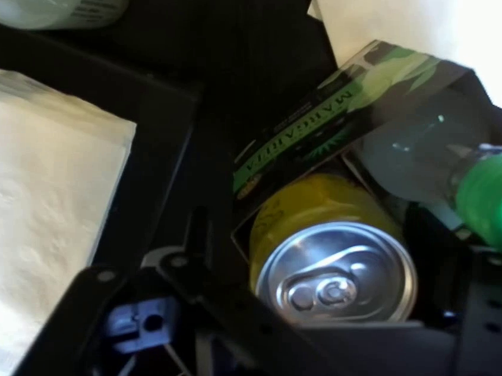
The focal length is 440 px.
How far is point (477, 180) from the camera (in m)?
0.134
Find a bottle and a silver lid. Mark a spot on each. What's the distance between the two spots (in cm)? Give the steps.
Bottle: pixel (427, 155), depth: about 17.4 cm
Silver lid: pixel (337, 274), depth: about 15.0 cm
Offset in the image plane: about 6.0 cm
Depth offset = 17.4 - 15.0 = 2.4 cm
Total distance = sqrt(offset in the image plane^2 + depth offset^2) = sqrt(6.0^2 + 2.4^2) = 6.5 cm
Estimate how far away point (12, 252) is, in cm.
20.4
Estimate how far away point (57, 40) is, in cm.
21.9
